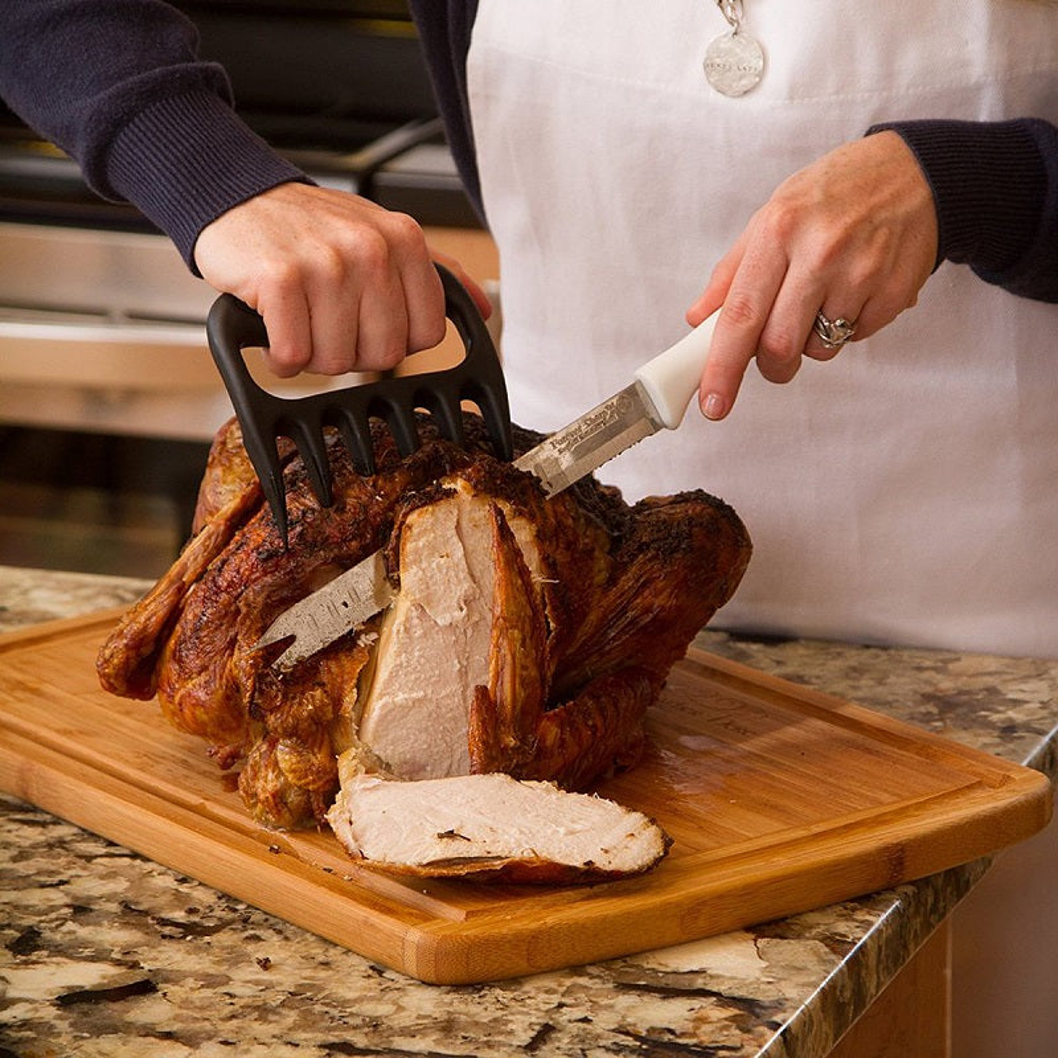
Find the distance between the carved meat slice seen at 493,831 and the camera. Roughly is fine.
The camera is 93 cm from the carved meat slice seen at 493,831.

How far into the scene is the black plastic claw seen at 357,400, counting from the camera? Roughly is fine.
About 101 cm from the camera.

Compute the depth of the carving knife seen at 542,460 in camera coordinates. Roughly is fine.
I'd estimate 103 cm.

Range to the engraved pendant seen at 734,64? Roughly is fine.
114 cm, roughly.

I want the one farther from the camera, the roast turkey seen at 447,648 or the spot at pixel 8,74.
The more distant is the spot at pixel 8,74.

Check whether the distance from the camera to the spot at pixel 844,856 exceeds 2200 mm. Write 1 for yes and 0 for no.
0

